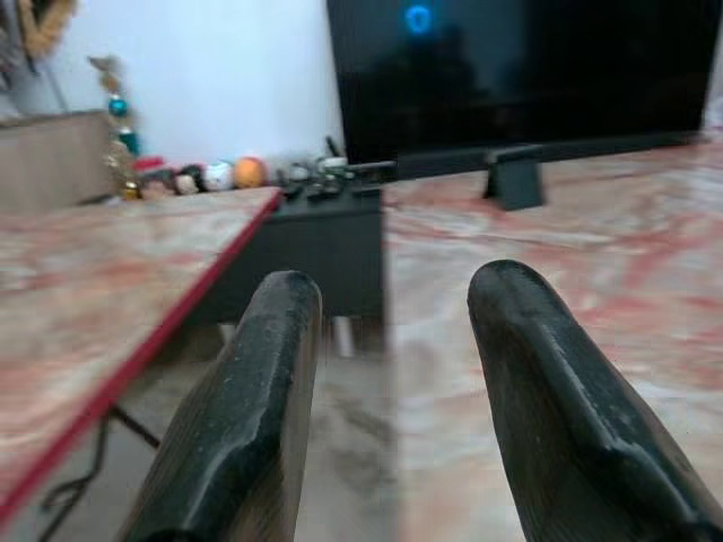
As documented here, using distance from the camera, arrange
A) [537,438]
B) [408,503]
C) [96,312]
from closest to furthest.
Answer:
[537,438] < [408,503] < [96,312]

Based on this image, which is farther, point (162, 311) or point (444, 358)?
point (162, 311)

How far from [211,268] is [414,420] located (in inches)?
14.92

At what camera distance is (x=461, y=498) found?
0.738 feet

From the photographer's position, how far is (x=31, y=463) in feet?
0.993

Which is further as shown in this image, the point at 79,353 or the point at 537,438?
the point at 79,353

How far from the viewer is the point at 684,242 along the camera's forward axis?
440mm

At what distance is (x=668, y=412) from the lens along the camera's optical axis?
253 mm

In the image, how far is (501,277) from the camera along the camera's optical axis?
9.7cm

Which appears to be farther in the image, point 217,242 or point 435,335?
point 217,242

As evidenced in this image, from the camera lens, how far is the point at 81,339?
0.434 metres

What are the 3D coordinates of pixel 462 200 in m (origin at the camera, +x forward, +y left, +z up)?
(0.659, -0.139, 0.102)

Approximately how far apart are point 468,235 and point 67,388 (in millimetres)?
415

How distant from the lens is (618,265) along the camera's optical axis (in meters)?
0.415

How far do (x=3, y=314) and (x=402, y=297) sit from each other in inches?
17.62

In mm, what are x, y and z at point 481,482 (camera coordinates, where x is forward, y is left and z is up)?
(232, -59, -106)

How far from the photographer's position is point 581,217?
1.754ft

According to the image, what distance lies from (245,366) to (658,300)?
0.378 m

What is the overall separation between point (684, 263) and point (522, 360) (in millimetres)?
418

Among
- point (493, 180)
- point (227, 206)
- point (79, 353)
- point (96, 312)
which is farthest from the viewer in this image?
point (227, 206)

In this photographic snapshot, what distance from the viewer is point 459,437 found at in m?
0.260

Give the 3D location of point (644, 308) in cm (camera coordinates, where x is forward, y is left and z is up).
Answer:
(34.8, -21.2, -2.8)

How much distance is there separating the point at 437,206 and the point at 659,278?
31.9 cm
